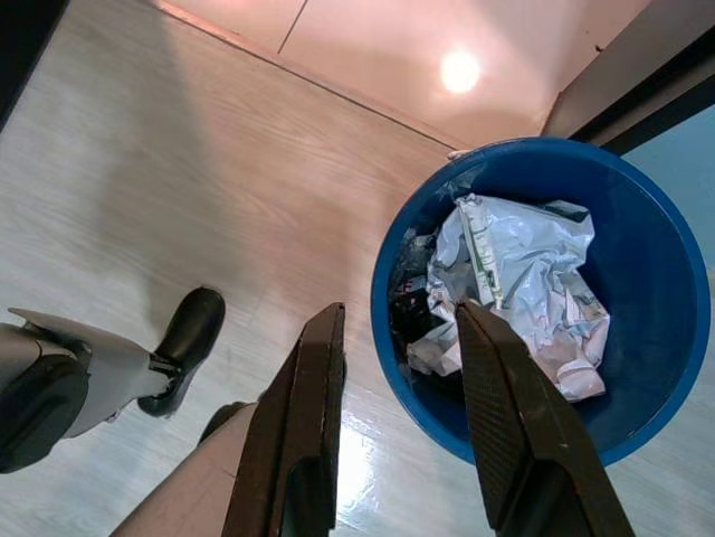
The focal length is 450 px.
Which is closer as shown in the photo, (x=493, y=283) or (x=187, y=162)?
(x=493, y=283)

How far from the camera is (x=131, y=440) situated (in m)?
0.656

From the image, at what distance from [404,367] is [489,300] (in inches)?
4.99

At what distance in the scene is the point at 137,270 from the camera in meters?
0.676

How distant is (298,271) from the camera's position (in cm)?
67.6

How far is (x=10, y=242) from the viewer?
0.678m

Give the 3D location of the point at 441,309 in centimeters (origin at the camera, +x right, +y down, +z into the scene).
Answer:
(8.7, 4.7, 46.8)

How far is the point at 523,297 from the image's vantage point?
478 millimetres

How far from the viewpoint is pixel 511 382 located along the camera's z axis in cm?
7.9

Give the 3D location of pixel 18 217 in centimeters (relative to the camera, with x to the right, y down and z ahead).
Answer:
(-51.3, -7.0, 68.1)

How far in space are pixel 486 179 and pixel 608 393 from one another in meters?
0.235

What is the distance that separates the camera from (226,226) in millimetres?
681

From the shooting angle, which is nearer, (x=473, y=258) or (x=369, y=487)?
(x=473, y=258)

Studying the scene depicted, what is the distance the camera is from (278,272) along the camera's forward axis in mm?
676

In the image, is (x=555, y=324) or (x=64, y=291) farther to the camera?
(x=64, y=291)

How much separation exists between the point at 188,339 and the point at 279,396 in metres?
0.605

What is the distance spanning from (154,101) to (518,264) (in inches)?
23.13

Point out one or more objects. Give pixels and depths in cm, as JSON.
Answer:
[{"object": "blue bin", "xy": [659, 370], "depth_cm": 40.2}, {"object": "pale wood-look floor", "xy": [168, 191], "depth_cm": 68.5}]
